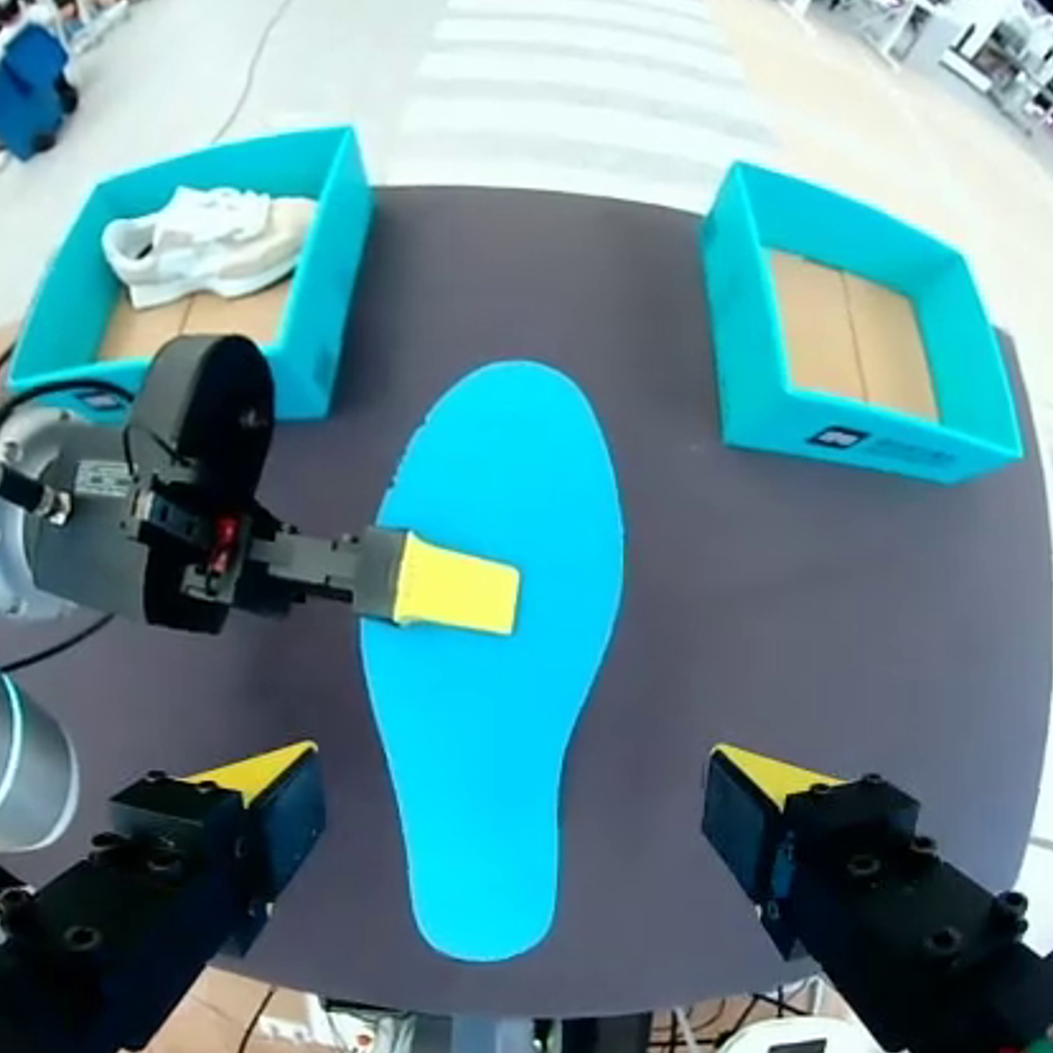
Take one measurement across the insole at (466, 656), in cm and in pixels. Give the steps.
Real size ≈ 7.7 cm
Opposite edges: (362, 639), (593, 677)
Size in pixels = √((593 - 362)² + (677 - 639)²) = 234 px
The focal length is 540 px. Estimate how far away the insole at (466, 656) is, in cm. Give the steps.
Depth = focal length · real size / size in pixels = 540 · 7.7 / 234 = 17.8 cm
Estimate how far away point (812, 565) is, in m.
0.515
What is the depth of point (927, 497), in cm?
53.5
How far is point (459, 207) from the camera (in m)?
0.546
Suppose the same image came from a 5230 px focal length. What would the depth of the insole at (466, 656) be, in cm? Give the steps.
Depth = focal length · real size / size in pixels = 5230 · 7.7 / 234 = 172.1 cm
